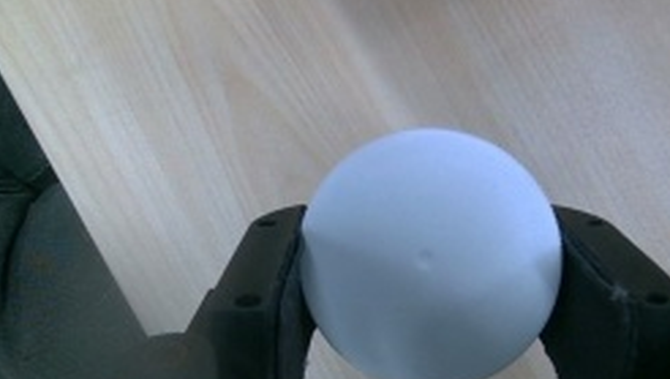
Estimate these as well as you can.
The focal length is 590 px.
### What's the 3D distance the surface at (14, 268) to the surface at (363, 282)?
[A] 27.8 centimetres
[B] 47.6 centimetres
[A] 27.8 centimetres

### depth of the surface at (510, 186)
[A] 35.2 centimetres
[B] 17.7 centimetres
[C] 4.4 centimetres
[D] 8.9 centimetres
[D] 8.9 centimetres

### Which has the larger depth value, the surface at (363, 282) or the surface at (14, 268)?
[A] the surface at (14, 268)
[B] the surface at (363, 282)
[A] the surface at (14, 268)

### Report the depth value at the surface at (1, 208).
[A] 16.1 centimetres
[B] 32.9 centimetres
[B] 32.9 centimetres

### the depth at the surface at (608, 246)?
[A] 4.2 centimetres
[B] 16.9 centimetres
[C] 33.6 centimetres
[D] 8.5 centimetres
[D] 8.5 centimetres

